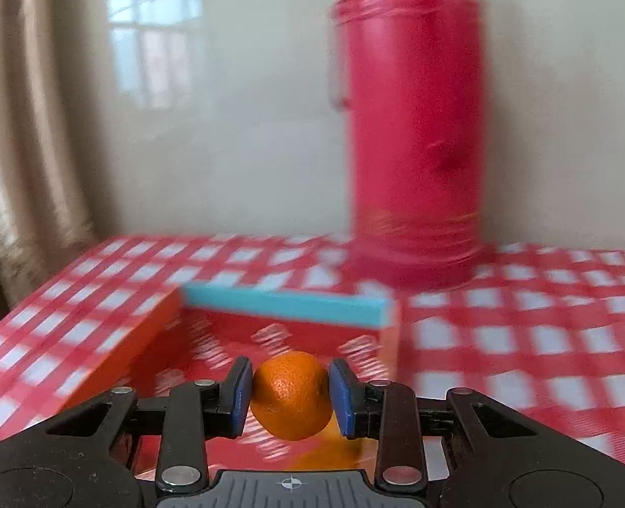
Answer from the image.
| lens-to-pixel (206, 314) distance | 29.5cm. |
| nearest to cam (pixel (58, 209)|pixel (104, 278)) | Pixel (104, 278). |
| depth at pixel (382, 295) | 36.5cm. |
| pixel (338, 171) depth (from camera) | 48.8cm. |
